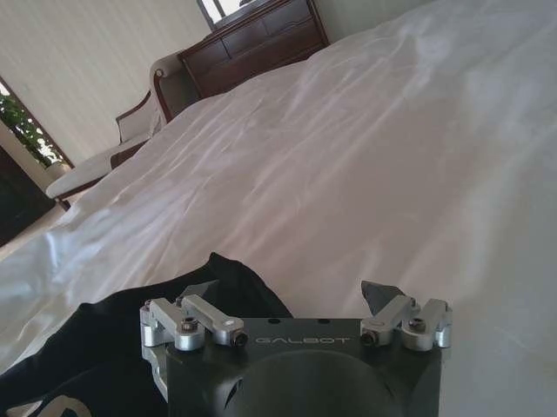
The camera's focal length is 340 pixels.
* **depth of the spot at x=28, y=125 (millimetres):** 4649
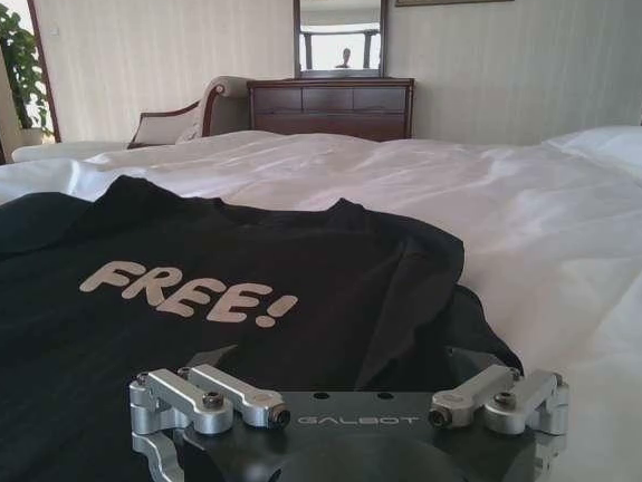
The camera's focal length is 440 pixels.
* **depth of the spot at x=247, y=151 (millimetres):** 1173
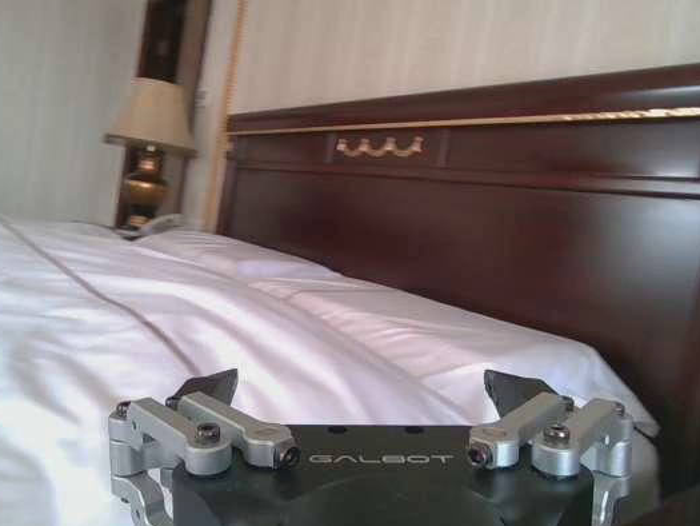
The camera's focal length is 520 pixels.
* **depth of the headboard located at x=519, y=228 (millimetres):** 1126
